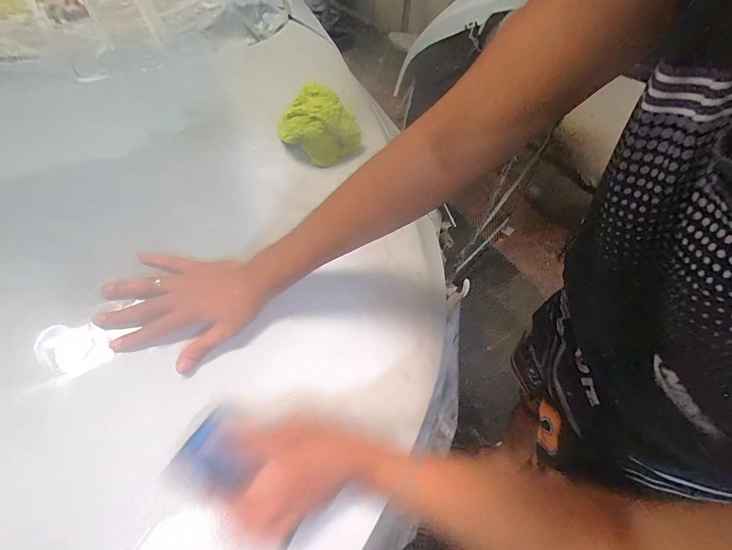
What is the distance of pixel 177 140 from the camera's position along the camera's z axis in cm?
51.8

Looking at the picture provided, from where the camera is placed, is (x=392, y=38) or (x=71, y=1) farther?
(x=392, y=38)

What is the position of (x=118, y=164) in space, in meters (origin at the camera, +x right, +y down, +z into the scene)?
(-0.366, -0.163, 0.496)

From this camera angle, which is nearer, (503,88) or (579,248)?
(503,88)

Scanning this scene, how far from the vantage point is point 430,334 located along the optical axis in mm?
504

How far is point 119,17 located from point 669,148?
2.597 ft

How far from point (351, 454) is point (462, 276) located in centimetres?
131.2

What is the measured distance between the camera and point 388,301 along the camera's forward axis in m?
0.50

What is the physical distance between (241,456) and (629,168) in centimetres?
40.9

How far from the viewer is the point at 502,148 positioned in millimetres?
276

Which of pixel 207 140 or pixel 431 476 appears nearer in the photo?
pixel 431 476

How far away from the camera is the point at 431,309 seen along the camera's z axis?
1.735ft

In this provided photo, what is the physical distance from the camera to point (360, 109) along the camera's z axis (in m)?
0.95

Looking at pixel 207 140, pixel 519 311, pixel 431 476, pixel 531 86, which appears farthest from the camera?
pixel 519 311

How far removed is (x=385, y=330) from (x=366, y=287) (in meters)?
0.07

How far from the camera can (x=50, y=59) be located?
20.52 inches

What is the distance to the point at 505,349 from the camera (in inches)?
52.19

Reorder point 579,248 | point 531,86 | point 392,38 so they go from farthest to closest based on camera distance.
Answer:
point 392,38 → point 579,248 → point 531,86

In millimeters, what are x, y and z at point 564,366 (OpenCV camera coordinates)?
(294, 135, 495)

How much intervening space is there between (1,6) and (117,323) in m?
0.55

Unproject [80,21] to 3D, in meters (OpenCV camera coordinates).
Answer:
(-0.474, -0.420, 0.557)

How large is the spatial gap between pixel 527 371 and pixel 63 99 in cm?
93.8

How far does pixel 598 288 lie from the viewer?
43.3 cm
